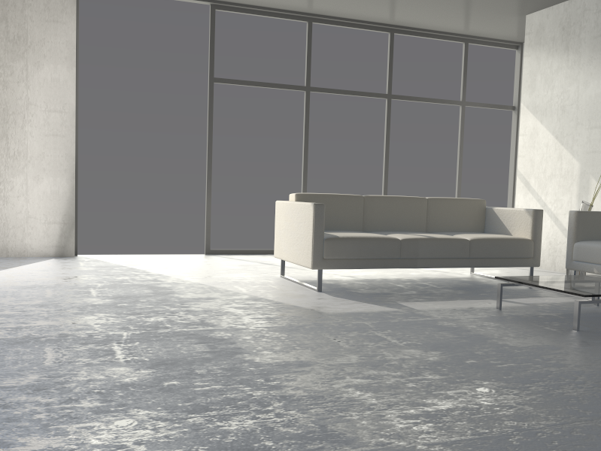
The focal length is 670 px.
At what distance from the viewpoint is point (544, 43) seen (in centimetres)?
644

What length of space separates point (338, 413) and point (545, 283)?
7.26ft

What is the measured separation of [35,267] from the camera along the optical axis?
5.24 meters

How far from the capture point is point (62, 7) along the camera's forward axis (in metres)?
5.99

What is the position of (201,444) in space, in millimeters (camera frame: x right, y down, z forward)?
(-256, 565, 1706)

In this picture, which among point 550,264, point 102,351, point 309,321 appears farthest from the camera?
point 550,264

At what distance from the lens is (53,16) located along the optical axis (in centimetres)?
597

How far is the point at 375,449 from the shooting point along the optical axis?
5.59ft

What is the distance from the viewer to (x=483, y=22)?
7.02m

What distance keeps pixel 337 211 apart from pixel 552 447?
3424mm

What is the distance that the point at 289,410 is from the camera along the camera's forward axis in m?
2.00

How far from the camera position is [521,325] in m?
3.49

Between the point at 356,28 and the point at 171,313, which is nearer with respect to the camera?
the point at 171,313

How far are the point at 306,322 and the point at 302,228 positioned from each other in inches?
50.2

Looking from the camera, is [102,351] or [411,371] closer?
[411,371]

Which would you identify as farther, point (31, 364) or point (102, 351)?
point (102, 351)

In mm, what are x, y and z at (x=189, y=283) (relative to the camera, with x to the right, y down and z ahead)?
(-774, 406, 4637)

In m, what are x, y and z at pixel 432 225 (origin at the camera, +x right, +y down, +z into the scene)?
(1.07, 0.00, 5.39)

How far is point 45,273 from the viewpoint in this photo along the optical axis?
4.95 metres

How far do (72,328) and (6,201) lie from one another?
3308 millimetres

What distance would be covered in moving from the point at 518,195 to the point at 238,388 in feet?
17.1

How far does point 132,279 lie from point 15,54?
2.52 m

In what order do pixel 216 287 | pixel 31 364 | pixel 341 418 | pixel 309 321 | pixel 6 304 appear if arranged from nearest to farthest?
1. pixel 341 418
2. pixel 31 364
3. pixel 309 321
4. pixel 6 304
5. pixel 216 287
